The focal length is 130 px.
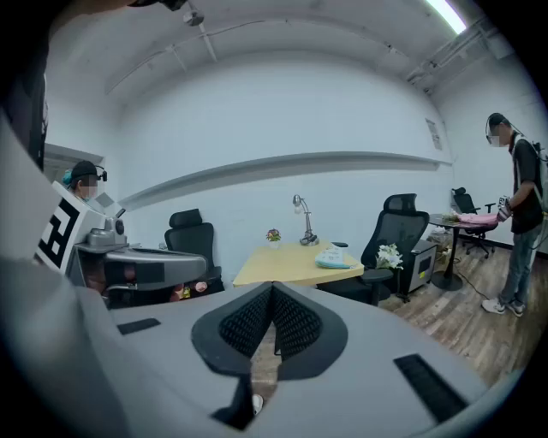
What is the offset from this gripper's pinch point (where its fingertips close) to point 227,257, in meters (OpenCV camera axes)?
(-0.485, 0.368, 1.204)

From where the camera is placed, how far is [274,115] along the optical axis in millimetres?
1043

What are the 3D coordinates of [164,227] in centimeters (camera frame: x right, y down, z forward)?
(-129.1, 11.1, 127.3)

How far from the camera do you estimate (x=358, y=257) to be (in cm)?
131.7

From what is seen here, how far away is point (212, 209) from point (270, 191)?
61.9 centimetres

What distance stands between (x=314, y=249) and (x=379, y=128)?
158.0cm

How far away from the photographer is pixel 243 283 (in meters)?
0.528

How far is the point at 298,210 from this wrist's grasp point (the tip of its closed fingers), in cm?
78.4

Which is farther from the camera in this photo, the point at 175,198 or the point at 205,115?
the point at 175,198

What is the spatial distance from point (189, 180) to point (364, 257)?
191.2 centimetres

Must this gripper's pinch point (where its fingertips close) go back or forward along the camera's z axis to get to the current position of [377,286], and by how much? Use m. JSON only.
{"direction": "forward", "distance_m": 0.464}

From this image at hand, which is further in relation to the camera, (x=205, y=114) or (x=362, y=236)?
(x=362, y=236)

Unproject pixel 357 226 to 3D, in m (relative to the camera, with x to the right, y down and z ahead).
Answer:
(0.935, 0.084, 1.289)

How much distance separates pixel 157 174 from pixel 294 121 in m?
1.506

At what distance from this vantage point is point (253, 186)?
1.247 m

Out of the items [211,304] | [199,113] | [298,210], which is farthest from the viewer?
[199,113]

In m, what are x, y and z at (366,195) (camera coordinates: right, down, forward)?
(1.056, -0.263, 1.264)

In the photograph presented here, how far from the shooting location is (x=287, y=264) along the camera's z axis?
2.240 feet

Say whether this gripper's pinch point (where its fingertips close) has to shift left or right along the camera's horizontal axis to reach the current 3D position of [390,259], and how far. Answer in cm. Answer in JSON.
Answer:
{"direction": "right", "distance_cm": 76.5}

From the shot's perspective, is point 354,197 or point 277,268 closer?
point 277,268

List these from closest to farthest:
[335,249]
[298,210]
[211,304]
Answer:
[211,304] < [335,249] < [298,210]

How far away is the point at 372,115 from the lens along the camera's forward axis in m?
1.043

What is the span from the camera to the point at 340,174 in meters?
1.244

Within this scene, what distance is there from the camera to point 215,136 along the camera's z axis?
41.40 inches

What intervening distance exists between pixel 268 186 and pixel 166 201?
1198 millimetres

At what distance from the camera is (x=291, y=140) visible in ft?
3.495

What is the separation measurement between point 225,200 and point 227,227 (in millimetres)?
271
